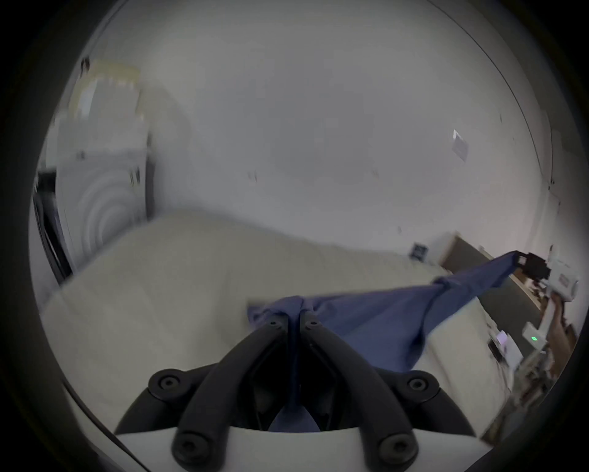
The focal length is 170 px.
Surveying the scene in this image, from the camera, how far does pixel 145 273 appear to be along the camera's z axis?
17.65 inches

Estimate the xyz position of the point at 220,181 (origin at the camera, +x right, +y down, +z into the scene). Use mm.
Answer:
(-385, -287, 823)

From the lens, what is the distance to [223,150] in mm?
759

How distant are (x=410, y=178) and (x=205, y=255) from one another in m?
1.186

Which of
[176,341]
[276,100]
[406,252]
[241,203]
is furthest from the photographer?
[406,252]

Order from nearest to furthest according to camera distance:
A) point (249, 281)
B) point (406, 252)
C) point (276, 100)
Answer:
point (249, 281), point (276, 100), point (406, 252)

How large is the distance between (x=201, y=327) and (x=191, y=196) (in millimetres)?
734

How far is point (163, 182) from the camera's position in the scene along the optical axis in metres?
0.788

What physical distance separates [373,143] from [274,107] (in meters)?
0.539

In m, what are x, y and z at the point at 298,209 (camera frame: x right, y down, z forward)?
(0.016, -0.145, 0.921)

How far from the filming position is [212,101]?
64.1cm

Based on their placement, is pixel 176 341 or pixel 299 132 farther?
pixel 299 132

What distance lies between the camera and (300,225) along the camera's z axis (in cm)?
95.9

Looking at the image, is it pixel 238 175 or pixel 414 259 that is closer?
pixel 238 175

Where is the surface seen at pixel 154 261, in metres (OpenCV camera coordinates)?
(-0.529, 0.092, 0.516)

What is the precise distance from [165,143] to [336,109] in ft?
3.064

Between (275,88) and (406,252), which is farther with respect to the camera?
(406,252)

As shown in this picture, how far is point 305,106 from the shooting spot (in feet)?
2.274

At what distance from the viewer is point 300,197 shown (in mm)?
894

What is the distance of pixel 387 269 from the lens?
0.960 metres

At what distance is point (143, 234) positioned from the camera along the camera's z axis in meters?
0.636

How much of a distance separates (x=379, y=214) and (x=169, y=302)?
1096 millimetres

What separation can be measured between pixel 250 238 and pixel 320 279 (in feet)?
1.391
